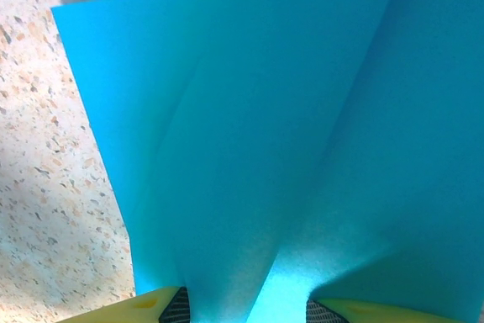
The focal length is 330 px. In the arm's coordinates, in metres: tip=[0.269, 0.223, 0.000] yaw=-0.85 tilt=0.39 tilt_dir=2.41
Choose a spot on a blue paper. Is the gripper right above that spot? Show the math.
Blue paper: at (307, 135)
Spot straight below the gripper: (256, 301)
Error right in the picture ~ 0.011 m
Error up in the picture ~ 0.052 m
Picture right, in the arm's axes = (cos(yaw), sin(yaw)) = (cos(-0.85), sin(-0.85)) = (0.660, -0.751)
Picture up, in the arm's axes = (-sin(yaw), cos(yaw)) = (0.751, 0.660)
Move = error right * picture right + error up * picture up = 0.011 * (0.660, -0.751) + 0.052 * (0.751, 0.660) = (0.046, 0.026) m
Target = tip + move = (0.269, 0.223) + (0.046, 0.026) = (0.315, 0.249) m
Distance to move = sqrt(0.046**2 + 0.026**2) = 0.053 m
Lined up (within 0.02 m)? 0.053 >= 0.02, so no
